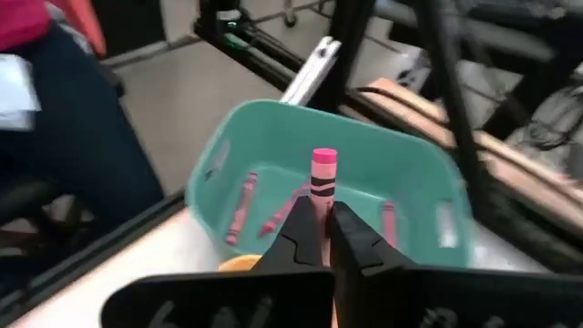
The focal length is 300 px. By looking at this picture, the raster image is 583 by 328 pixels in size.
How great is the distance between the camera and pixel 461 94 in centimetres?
27.2

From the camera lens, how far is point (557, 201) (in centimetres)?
35.4

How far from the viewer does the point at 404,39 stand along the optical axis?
0.576 m

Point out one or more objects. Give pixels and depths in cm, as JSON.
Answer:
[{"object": "teal tray", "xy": [272, 145], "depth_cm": 30.3}, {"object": "pink crayon", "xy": [322, 178], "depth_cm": 9.9}]

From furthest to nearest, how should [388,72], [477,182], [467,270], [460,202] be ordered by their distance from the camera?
[388,72] → [477,182] → [460,202] → [467,270]

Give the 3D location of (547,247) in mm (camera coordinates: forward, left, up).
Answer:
(295, -257, -84)

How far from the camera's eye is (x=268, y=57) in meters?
0.458

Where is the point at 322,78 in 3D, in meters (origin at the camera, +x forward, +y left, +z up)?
(0.335, -0.033, 0.098)

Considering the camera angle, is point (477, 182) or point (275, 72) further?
point (275, 72)

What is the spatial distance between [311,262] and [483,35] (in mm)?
649

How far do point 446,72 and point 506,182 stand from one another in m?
0.176

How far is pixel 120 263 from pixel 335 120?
0.736 feet

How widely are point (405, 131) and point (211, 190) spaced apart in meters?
0.265

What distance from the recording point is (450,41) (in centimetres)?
25.6

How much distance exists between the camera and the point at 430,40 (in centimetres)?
26.0

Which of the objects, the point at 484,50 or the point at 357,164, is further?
the point at 484,50

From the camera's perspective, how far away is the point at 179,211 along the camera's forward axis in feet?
0.926

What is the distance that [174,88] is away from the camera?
1592mm
